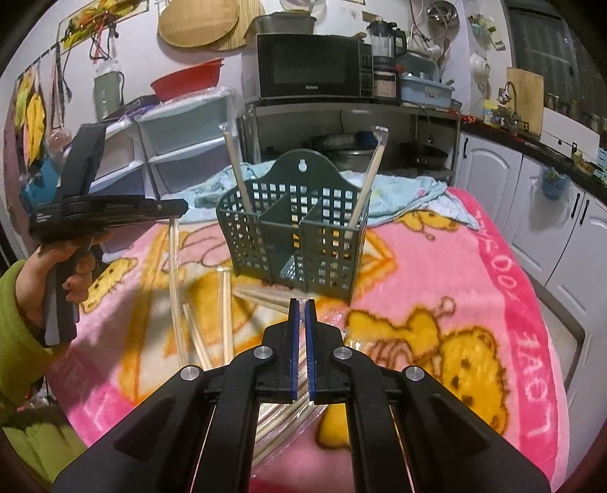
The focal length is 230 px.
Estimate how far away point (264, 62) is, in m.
0.581
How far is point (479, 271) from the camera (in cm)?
29.0
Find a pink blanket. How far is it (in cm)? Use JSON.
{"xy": [445, 300], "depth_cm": 25.7}
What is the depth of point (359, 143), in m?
0.990
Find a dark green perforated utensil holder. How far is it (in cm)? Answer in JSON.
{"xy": [298, 240], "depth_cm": 25.5}
